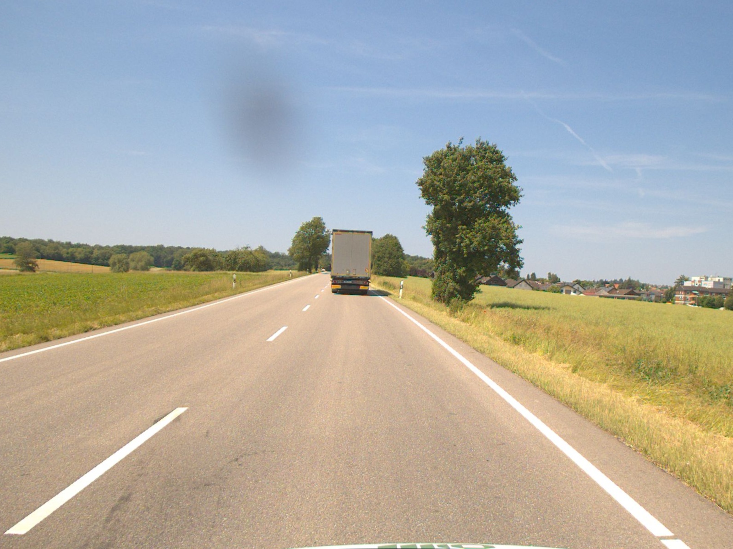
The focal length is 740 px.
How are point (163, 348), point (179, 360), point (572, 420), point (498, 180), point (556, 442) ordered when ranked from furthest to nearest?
point (498, 180) > point (163, 348) > point (179, 360) > point (572, 420) > point (556, 442)

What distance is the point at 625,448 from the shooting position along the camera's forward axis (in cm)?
649

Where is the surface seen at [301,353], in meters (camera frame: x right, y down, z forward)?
(-1.21, 1.41, 13.89)

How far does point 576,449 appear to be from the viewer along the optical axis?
6.48 metres

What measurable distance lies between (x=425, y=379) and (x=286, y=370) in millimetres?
2331

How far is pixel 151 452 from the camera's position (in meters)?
6.37

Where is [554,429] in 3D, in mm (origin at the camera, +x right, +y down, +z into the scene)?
(1856, 1456, 7237)

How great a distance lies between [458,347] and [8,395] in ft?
28.7

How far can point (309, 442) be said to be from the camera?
672 centimetres

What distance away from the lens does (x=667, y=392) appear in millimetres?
11820

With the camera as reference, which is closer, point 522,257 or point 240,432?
point 240,432

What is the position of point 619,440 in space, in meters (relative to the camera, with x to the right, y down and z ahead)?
(2.35, 1.48, 6.80)

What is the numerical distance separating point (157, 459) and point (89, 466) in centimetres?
52

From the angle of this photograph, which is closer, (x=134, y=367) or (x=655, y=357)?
(x=134, y=367)

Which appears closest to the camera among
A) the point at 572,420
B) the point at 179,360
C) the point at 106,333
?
the point at 572,420

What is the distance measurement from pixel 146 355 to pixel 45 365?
1.91 meters

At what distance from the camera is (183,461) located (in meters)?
6.10

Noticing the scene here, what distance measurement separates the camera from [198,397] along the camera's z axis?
29.7ft

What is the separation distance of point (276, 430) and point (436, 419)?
1689 millimetres

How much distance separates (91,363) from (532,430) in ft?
25.9

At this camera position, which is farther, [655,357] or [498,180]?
[498,180]

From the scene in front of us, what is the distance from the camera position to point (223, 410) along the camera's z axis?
833 cm

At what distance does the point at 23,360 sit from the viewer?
41.0 ft
